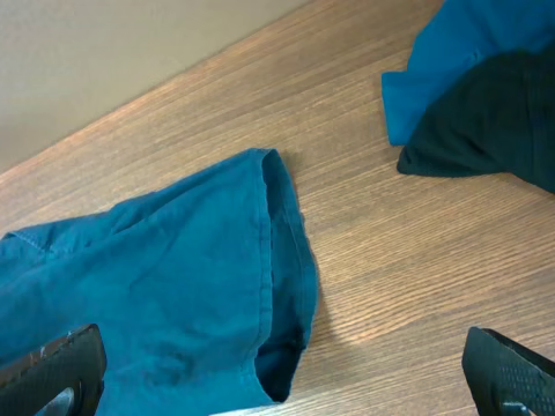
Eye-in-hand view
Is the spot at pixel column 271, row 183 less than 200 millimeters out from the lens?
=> no
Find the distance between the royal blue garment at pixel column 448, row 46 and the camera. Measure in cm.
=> 35.4 centimeters
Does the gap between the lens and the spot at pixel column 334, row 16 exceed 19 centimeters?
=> yes
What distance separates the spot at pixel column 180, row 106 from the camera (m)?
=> 0.470 meters
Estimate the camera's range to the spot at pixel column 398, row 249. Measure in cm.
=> 31.7 centimeters
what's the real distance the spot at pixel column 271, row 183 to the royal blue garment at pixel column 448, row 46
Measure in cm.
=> 21.7 centimeters
